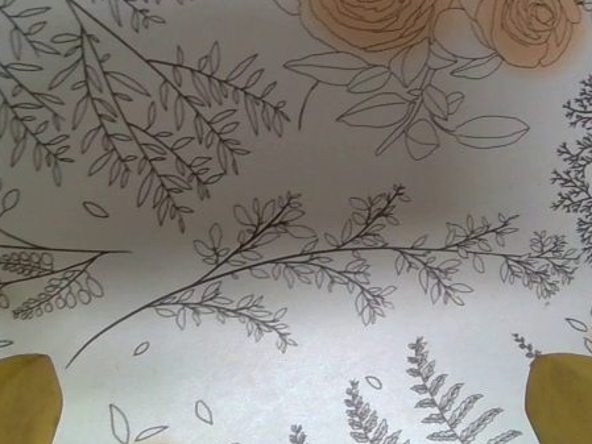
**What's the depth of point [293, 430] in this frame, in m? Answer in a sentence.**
In camera coordinates, point [293, 430] has a depth of 0.132 metres.

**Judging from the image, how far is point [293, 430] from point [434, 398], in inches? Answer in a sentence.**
In the real scene, point [293, 430] and point [434, 398] are separated by 1.5 inches, point to point.

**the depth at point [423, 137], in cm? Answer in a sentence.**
The estimated depth of point [423, 137] from the camera is 12.4 centimetres.

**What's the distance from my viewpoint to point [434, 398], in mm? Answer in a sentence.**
The range from the camera to point [434, 398] is 138 millimetres.

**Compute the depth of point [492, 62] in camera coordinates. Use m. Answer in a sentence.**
Looking through the camera, point [492, 62] is about 0.124 metres away.

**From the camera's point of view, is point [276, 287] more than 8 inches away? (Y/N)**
N

